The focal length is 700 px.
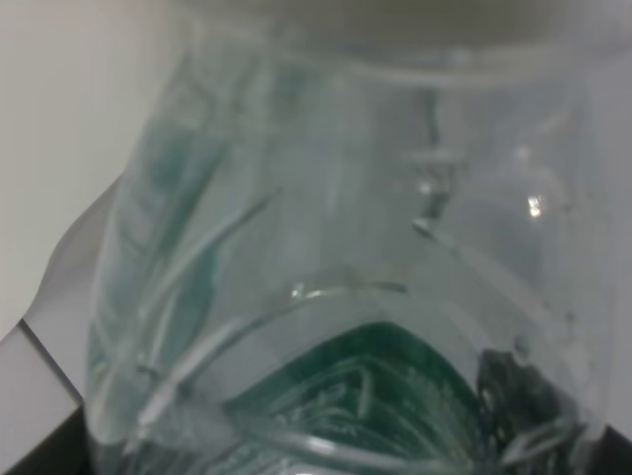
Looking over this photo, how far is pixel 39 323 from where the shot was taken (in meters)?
0.281

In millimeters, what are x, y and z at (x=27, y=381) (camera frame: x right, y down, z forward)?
(-126, 63, 308)

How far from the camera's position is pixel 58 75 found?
8.15 inches

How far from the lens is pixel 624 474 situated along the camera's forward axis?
89mm

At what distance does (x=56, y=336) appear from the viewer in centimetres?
29.5

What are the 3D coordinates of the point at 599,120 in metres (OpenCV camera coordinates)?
(0.114, -0.047, 0.288)

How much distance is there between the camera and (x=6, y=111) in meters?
0.200

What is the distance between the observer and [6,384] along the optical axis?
0.976 feet

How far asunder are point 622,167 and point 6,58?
0.748 feet

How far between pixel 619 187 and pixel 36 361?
0.253 metres

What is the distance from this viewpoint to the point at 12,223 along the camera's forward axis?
23.2 cm

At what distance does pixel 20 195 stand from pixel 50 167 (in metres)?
0.013

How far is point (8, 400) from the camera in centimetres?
30.7

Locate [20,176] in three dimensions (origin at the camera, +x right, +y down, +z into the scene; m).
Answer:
(-0.092, -0.019, 0.220)

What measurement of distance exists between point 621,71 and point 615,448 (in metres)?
0.227

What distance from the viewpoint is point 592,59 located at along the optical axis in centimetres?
28.6
